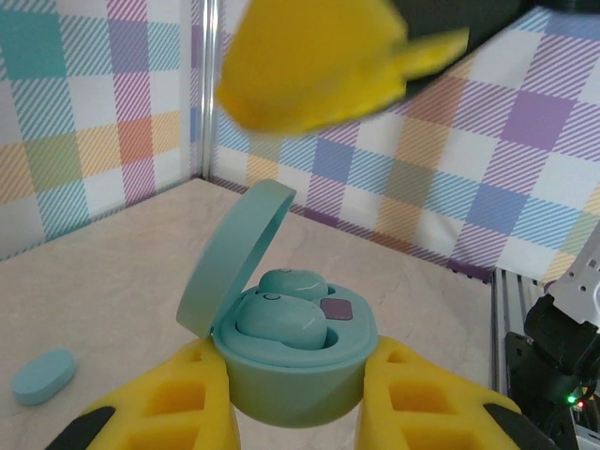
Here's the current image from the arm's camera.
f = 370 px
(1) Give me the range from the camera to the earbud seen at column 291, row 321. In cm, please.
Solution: It's 8.0 centimeters away.
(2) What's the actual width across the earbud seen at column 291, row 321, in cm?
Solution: About 1.1 centimeters, judging by the image.
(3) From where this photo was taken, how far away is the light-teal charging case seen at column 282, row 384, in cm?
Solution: Estimated at 7.2 centimeters.
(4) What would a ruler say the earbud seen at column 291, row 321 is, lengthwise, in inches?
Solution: I'd say 0.8 inches.
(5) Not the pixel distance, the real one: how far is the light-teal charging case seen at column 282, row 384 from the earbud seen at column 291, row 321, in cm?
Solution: My estimate is 1.3 centimeters.
